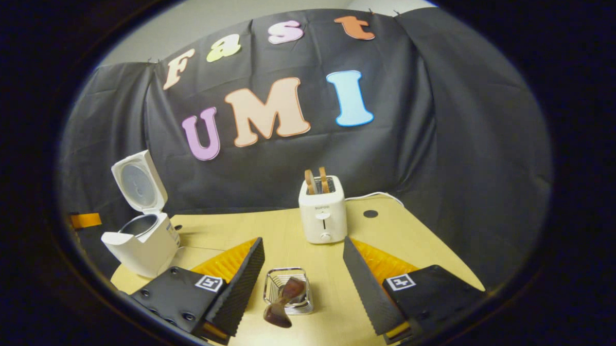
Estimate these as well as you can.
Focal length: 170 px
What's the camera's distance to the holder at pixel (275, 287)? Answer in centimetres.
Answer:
24.9 centimetres
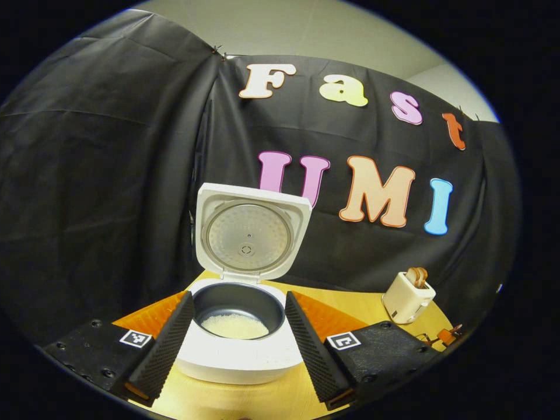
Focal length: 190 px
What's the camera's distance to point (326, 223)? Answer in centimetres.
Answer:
77.2 centimetres
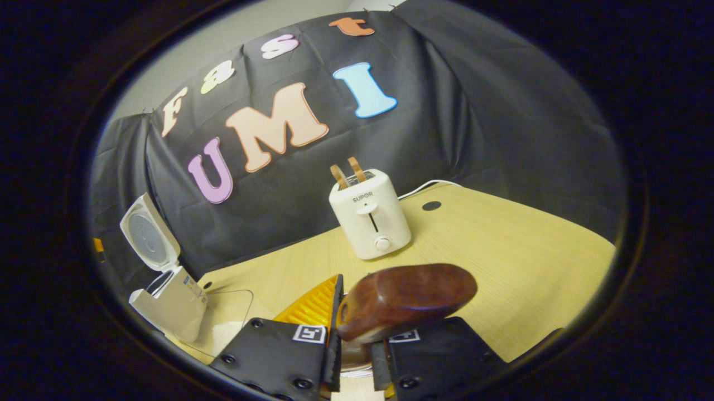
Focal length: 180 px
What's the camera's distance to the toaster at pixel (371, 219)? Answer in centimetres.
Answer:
30.4 centimetres
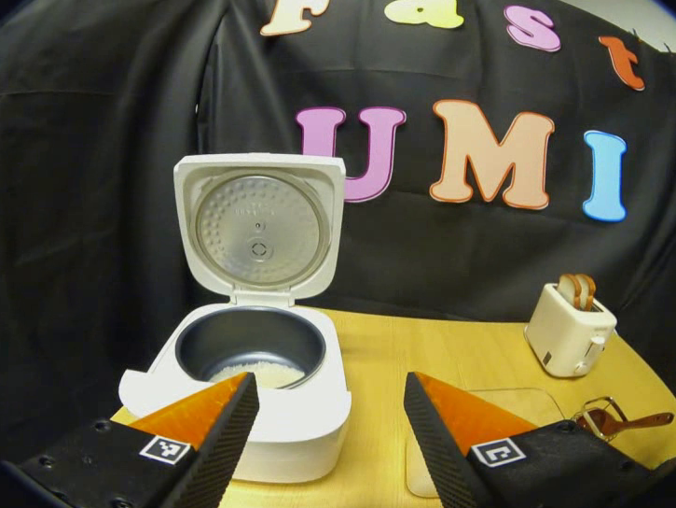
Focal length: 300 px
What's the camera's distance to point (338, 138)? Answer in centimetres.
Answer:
74.5 centimetres
